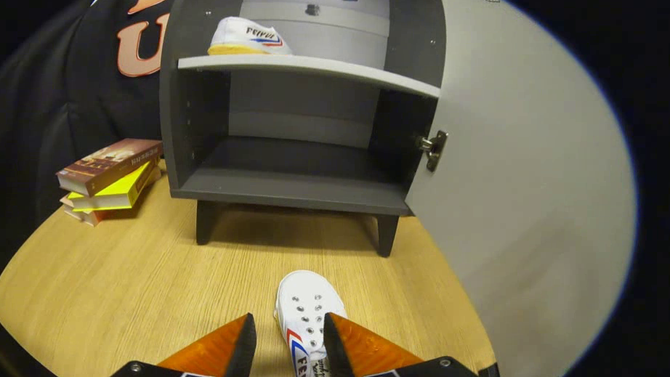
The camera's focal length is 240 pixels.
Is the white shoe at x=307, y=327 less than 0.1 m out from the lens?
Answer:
Nope.
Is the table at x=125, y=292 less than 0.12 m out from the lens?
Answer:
Nope.
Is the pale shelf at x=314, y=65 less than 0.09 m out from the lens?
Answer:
Nope.
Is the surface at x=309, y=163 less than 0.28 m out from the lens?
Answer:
Nope.
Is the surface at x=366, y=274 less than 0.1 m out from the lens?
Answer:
Nope.
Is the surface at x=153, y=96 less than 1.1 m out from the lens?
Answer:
Yep.
